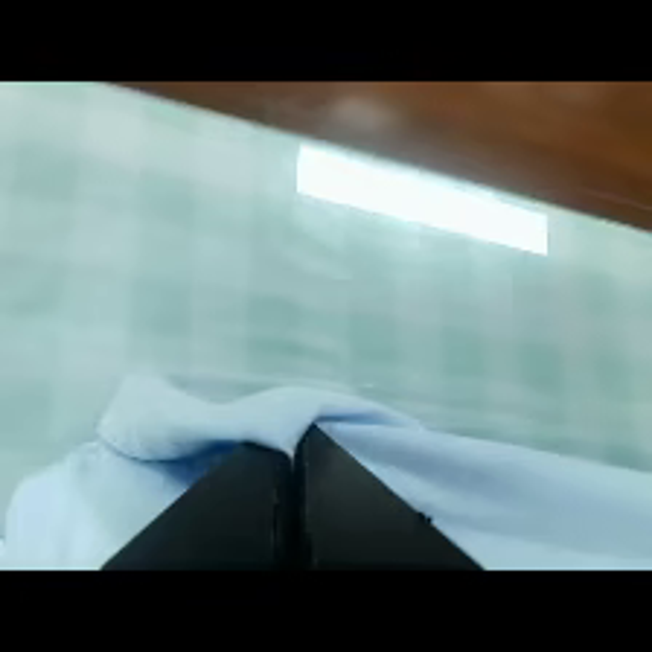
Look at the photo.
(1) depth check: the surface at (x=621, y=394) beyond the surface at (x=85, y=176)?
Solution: yes
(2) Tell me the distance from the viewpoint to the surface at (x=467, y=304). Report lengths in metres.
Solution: Somewhere near 0.541 m.
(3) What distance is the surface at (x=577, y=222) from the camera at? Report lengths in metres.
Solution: Somewhere near 0.624 m.
